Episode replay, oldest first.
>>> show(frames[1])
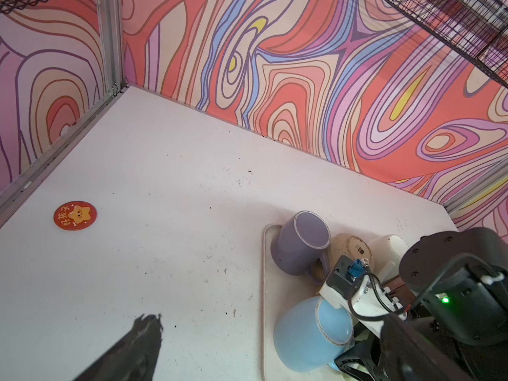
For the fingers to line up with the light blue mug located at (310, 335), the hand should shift 2 inches to the right.
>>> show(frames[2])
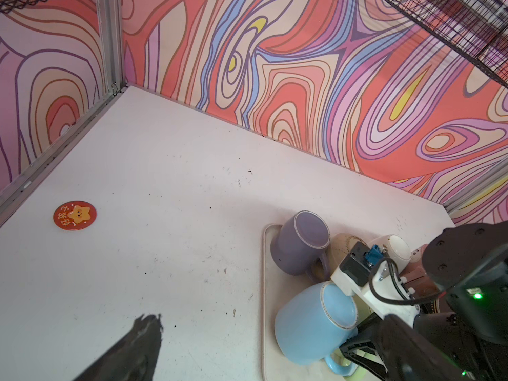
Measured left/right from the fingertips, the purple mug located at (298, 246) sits 2 inches to the right.
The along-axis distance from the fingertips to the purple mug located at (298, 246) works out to 10 inches.
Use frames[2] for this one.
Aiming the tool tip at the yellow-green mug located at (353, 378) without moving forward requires 5 inches to the right and 12 inches down.
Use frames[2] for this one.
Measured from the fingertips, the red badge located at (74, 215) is 15 inches away.
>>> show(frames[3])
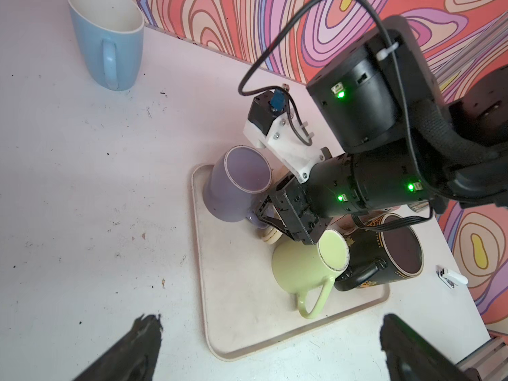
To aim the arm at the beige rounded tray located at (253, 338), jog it 1 inch to the left and 8 inches down.
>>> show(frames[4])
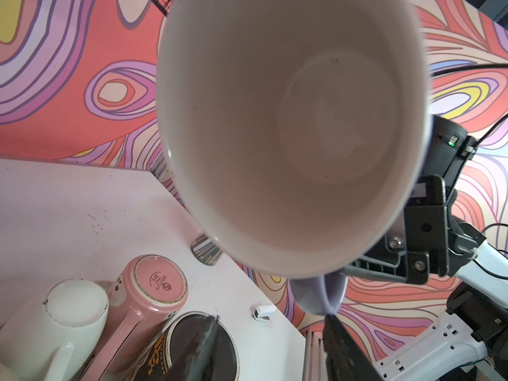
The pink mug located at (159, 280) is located 10 inches from the end effector's fingertips.
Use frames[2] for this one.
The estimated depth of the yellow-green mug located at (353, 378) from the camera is 14 inches.
